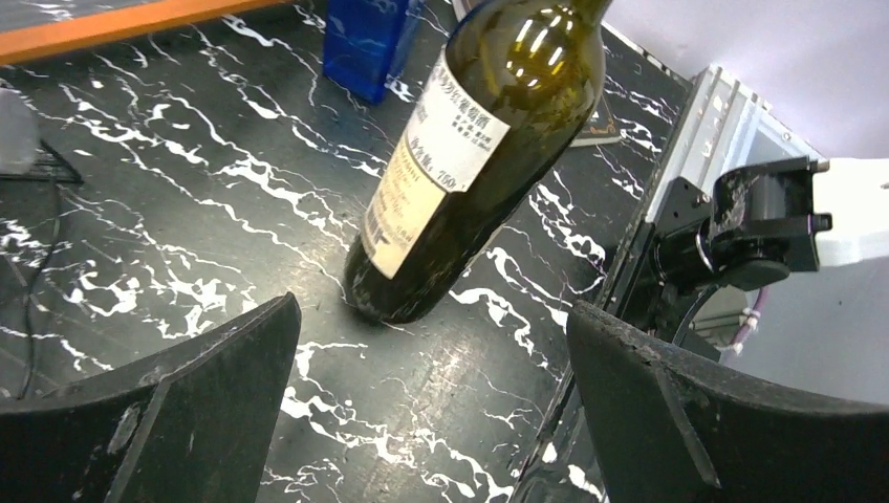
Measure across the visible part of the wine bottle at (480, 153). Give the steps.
Actual span: about 6.6 cm
Endpoints: (411, 116), (533, 183)
Apparent span = sqrt((533 - 411)^2 + (183 - 116)^2) = 139 px
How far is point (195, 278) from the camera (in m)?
0.33
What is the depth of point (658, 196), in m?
0.48
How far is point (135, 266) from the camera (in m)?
0.32
